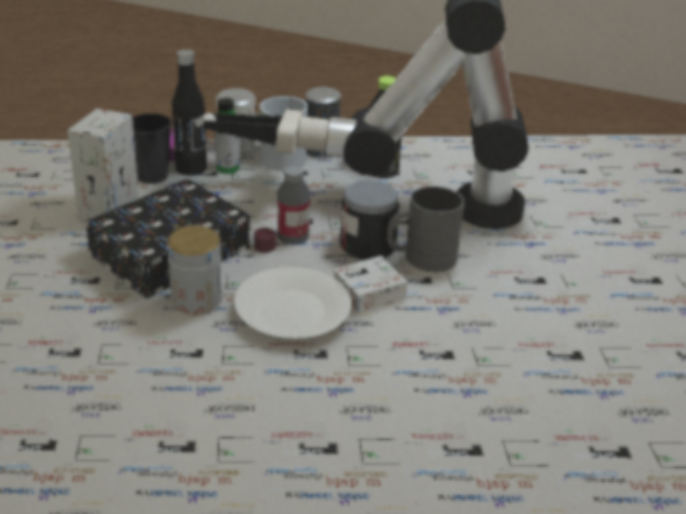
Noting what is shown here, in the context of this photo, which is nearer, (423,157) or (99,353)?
(99,353)

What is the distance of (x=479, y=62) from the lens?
53.41 inches

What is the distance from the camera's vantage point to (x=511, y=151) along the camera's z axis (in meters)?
1.421

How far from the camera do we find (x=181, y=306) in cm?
125.9

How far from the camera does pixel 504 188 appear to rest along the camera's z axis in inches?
58.24

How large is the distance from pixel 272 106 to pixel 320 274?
44.2 cm

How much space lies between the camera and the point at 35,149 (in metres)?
1.663

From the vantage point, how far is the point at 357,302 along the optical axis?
1.287 metres

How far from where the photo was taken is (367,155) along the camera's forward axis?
4.758 ft

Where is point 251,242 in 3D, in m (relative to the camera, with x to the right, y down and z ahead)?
(-0.146, -0.022, 1.429)

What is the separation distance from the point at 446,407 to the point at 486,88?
0.505 meters

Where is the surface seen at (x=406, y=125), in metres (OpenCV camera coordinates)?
(0.102, -0.211, 1.439)

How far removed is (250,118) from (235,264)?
0.276 metres

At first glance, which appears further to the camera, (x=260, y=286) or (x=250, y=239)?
(x=250, y=239)

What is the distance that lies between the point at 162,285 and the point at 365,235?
0.317 m

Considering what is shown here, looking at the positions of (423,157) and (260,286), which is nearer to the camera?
(260,286)

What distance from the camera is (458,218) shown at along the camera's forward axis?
4.430ft
